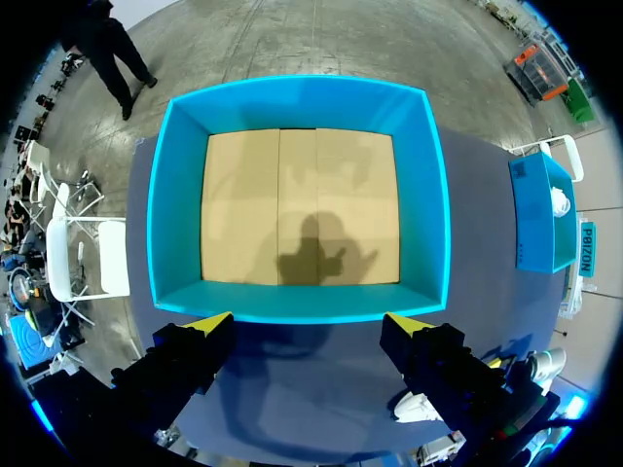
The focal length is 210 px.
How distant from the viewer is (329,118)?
304mm

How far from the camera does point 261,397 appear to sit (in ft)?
1.129

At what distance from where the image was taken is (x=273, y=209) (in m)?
0.339

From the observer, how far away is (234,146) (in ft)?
1.105

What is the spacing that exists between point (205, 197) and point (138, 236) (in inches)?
8.02

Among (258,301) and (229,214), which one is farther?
(229,214)

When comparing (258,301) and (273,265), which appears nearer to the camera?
(258,301)

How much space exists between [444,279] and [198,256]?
38.2 centimetres

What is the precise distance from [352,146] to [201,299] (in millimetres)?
347

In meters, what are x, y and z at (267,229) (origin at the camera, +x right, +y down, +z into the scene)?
(-0.071, -0.016, 0.340)

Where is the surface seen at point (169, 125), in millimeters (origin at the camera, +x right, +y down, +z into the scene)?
(-203, -164, 213)

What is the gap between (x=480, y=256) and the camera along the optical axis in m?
0.347

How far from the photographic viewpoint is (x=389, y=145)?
33.9 centimetres

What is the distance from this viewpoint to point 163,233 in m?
0.229

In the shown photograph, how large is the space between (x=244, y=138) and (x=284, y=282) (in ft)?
0.890

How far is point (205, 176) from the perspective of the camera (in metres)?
0.337

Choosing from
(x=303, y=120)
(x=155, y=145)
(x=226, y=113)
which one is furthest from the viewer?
(x=155, y=145)

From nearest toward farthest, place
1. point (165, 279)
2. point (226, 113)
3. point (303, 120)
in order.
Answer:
1. point (165, 279)
2. point (226, 113)
3. point (303, 120)

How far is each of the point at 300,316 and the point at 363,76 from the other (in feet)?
5.059

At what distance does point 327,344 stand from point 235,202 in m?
0.306

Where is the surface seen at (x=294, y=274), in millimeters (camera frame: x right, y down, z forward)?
(-26, 61, 340)

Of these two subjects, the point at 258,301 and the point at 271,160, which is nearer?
the point at 258,301

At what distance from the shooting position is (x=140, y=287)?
34.1 cm
